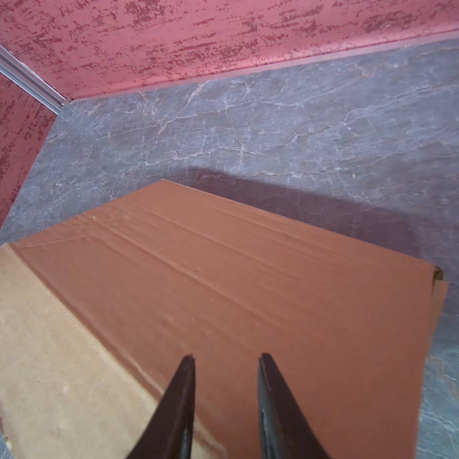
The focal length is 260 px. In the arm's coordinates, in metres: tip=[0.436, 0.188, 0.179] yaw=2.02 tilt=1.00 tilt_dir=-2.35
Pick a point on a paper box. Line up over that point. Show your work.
Paper box: pixel (217, 269)
Going straight down, the gripper lands at: (251, 369)
Gap right in the picture ≈ -0.033 m
Gap up in the picture ≈ 0.055 m
Picture right, in the arm's axes = (cos(yaw), sin(yaw)) = (cos(2.02), sin(2.02)) = (-0.434, 0.901)
Picture up, in the arm's axes = (-sin(yaw), cos(yaw)) = (-0.901, -0.434)
Move = gap right × picture right + gap up × picture up = -0.033 × (-0.434, 0.901) + 0.055 × (-0.901, -0.434) = (-0.035, -0.054) m
New position = tip + move = (0.436, 0.188) + (-0.035, -0.054) = (0.401, 0.134) m
Distance to move = √((-0.035)² + (-0.054)²) = 0.064 m
Lined up before moving (within 0.02 m)? 0.064 ≥ 0.02, so no
